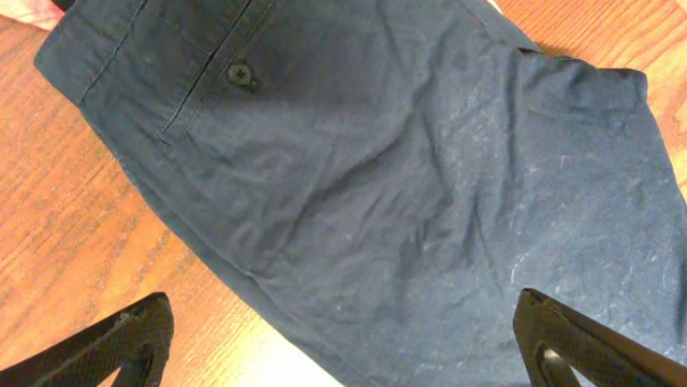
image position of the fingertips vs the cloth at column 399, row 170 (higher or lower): Lower.
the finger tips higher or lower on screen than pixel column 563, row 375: Higher.
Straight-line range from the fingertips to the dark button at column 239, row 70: 196 millimeters.
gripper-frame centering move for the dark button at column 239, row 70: Left 69 millimeters, then up 48 millimeters.
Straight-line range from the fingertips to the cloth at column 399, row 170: 167 millimeters.
